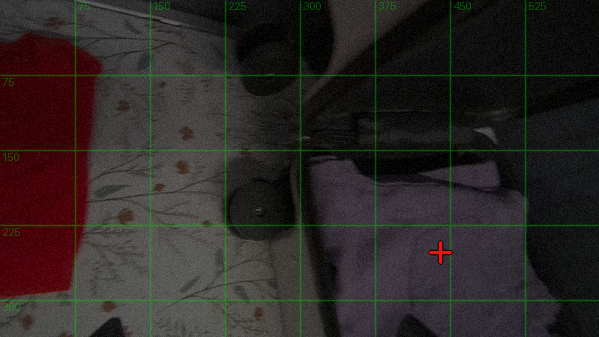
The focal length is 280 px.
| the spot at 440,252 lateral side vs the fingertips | right |
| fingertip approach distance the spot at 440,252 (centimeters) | 19 |
